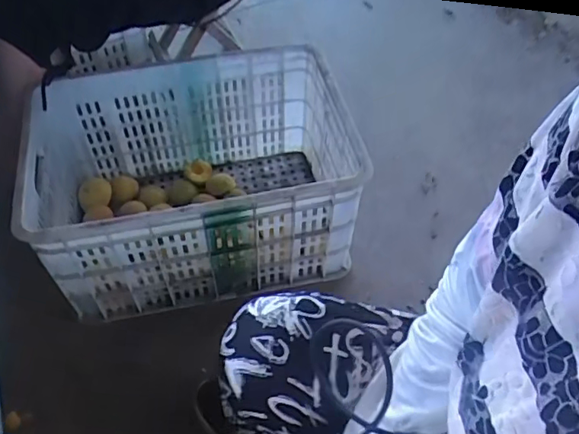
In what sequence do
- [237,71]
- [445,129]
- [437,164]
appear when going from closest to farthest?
[237,71] < [437,164] < [445,129]

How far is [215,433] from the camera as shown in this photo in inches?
34.38

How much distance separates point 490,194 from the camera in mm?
1156

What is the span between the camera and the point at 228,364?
463 millimetres

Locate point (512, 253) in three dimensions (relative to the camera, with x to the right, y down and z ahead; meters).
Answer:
(0.111, 0.018, 0.273)

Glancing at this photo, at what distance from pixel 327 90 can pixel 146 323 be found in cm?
53.2

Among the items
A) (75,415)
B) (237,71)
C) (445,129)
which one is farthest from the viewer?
(445,129)

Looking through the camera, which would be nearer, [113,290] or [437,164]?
[113,290]

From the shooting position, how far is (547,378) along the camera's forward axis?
0.829 ft

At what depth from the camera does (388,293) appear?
1.002 m

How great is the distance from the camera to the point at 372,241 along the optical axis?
1.062m

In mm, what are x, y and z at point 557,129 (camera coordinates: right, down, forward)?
(142, -46, 292)

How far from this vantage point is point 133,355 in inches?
36.46

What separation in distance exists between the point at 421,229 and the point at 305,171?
0.897 ft

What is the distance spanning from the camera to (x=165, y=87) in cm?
107.4

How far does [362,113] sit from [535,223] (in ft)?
2.810

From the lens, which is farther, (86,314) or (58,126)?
(58,126)

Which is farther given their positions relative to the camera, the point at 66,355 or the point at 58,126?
the point at 58,126

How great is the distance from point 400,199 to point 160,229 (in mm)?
520

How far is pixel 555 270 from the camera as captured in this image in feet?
0.858

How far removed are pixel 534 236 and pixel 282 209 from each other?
0.573 meters

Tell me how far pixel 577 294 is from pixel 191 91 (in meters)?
1.019

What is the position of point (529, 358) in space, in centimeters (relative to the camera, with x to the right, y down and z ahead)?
(11.4, 6.7, 26.2)
